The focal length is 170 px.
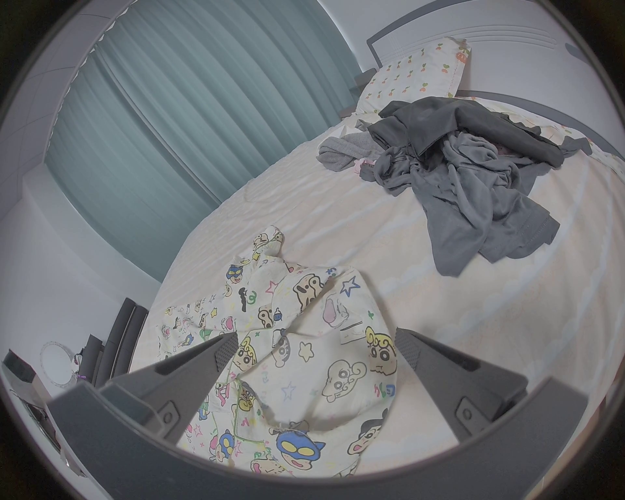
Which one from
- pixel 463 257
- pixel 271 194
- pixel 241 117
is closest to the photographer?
pixel 463 257

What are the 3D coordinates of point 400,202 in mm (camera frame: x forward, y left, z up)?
(248, -143, 76)

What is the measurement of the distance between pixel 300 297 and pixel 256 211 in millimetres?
455

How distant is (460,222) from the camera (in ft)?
0.450

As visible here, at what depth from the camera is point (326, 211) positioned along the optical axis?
33.7 cm

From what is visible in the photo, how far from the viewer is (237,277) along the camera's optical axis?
32.2 centimetres

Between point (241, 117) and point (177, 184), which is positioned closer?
point (241, 117)

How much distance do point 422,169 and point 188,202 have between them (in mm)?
1789

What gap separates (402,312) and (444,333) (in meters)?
0.046

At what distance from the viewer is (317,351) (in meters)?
0.163

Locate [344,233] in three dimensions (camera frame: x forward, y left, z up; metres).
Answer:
(0.274, -0.053, 0.028)

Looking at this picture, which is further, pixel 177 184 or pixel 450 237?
pixel 177 184

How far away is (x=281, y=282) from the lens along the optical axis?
0.240 m

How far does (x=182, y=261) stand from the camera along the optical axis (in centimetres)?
81.1

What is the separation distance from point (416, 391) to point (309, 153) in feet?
2.896

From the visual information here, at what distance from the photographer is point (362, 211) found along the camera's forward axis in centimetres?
28.6

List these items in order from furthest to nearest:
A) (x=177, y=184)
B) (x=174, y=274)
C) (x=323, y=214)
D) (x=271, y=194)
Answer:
(x=177, y=184), (x=174, y=274), (x=271, y=194), (x=323, y=214)

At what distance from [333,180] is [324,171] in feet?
0.314

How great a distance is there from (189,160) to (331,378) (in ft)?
5.596

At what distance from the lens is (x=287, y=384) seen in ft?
0.525

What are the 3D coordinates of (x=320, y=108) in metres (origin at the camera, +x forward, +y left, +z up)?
(1.147, -0.073, 1.183)

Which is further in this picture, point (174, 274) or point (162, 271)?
point (162, 271)

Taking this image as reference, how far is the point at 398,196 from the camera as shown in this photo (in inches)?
10.21
